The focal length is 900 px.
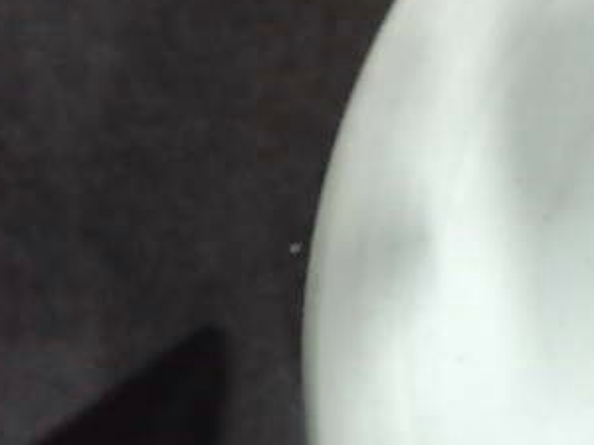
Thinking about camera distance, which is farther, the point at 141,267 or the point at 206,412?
the point at 141,267

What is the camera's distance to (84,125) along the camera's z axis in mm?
138

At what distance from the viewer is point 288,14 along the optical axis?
13.9 cm

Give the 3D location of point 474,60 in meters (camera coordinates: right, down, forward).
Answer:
(0.025, -0.023, 0.127)

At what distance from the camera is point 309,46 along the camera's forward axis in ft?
0.460

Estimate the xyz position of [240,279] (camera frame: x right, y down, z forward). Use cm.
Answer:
(-0.9, 0.9, 14.4)

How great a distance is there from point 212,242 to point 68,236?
0.021 metres

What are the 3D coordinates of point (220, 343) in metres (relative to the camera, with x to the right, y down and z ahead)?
(-0.010, 0.016, 0.123)

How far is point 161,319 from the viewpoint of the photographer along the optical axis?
0.471 ft

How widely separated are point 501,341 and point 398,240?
0.089 ft

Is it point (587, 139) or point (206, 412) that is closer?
point (206, 412)

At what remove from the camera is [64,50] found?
0.447 ft

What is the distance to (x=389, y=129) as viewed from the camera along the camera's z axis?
12.2 centimetres

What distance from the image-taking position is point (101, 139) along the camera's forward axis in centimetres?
13.9

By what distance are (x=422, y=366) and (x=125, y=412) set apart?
50mm

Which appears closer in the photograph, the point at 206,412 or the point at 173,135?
the point at 206,412

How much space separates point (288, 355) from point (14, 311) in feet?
0.133

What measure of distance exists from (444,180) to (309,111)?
0.081 ft

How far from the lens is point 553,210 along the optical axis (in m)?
0.143

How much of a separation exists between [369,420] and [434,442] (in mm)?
14

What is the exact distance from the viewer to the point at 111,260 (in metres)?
0.142
